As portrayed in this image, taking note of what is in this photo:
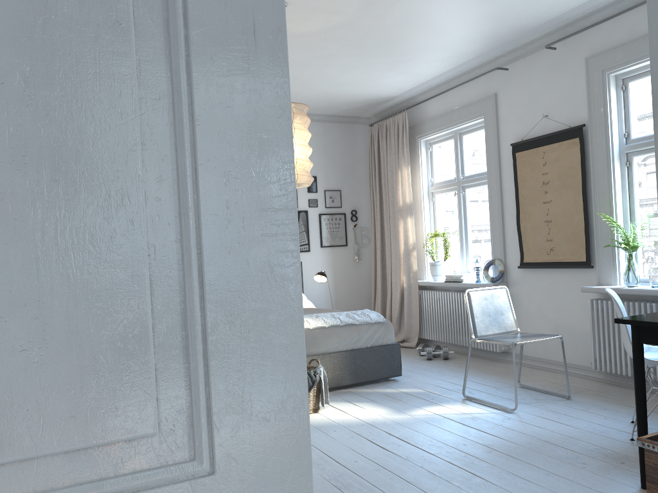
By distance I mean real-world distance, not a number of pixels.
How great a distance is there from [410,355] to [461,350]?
53 cm

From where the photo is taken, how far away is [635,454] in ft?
9.60

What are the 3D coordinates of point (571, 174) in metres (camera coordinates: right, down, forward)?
(1.96, -0.66, 4.60)

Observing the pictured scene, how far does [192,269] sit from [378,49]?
14.9 feet

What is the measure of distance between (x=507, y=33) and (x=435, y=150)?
1.92 m

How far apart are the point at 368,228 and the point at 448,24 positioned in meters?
3.31

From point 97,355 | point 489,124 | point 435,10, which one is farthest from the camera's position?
point 489,124

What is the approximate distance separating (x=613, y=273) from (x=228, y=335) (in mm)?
4317

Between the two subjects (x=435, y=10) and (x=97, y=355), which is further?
(x=435, y=10)

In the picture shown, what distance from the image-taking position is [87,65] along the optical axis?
0.60m

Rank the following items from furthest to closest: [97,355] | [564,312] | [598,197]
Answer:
[564,312] > [598,197] > [97,355]

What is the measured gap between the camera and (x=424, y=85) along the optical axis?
235 inches

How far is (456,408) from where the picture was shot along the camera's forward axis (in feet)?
12.9

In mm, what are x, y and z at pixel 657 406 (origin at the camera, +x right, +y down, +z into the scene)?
(2145, 978, 3718)

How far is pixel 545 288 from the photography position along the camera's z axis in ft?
16.2

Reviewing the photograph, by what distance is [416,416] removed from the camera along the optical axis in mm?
3818

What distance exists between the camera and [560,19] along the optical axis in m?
4.39

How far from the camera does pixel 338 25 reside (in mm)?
4260

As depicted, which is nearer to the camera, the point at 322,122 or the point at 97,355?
the point at 97,355

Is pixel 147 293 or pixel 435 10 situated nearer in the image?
pixel 147 293

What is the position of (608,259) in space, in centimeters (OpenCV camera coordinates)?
(214, 2, 436)

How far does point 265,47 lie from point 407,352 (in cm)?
574

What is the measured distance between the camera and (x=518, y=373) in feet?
14.5
